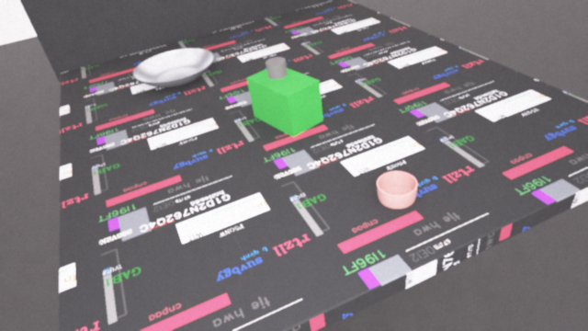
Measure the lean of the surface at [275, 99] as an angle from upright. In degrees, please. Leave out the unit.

0

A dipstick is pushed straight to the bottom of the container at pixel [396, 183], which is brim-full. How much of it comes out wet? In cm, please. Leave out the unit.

2.0

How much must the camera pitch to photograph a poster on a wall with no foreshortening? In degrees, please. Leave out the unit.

36

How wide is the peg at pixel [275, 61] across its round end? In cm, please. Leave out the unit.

3.4

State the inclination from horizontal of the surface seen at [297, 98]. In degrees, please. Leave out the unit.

90

